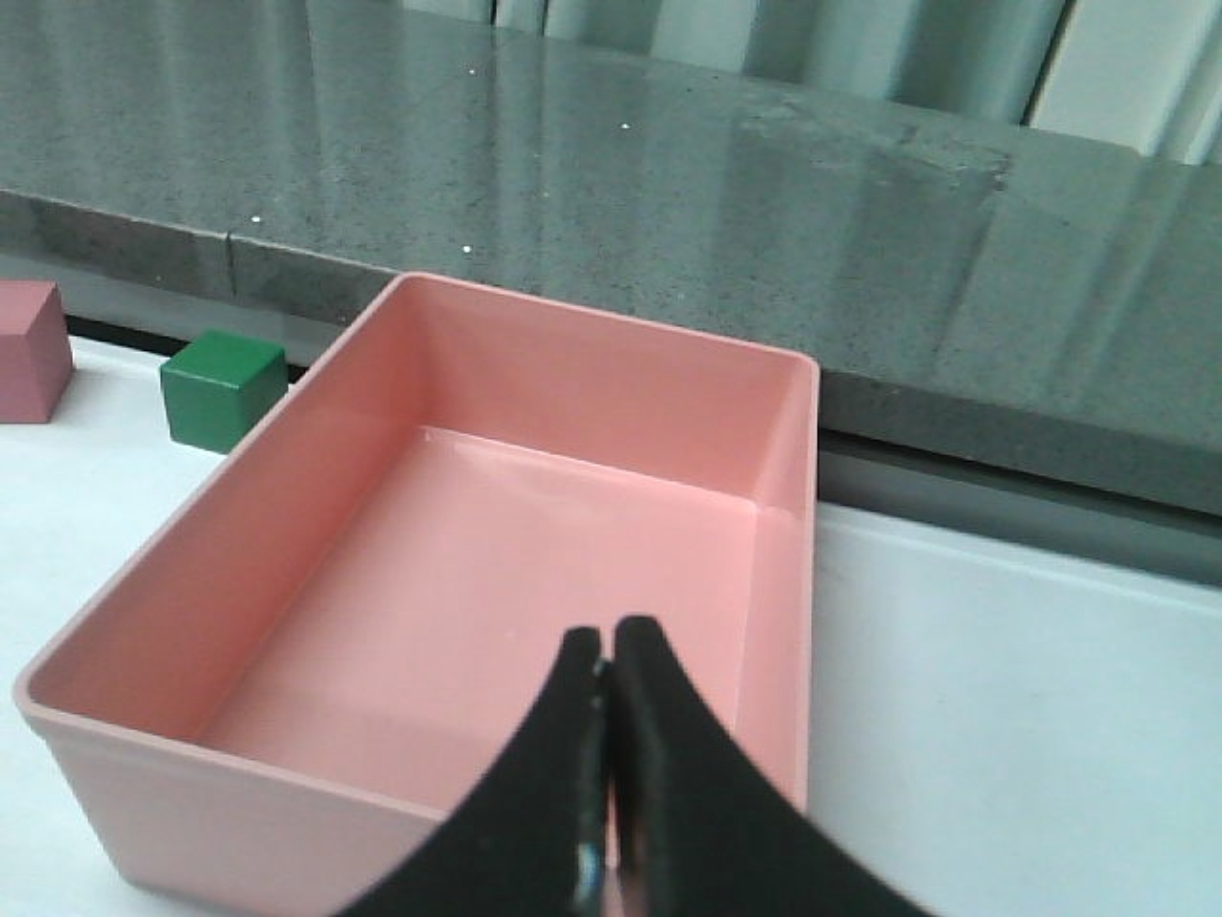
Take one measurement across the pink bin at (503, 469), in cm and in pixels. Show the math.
Actual size ~ 25.2 cm
Edge pixels: (104, 588), (811, 606)
Apparent size = sqrt((811 - 104)**2 + (606 - 588)**2) = 707 px
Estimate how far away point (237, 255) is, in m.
0.556
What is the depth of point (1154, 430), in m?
0.517
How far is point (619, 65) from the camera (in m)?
1.015
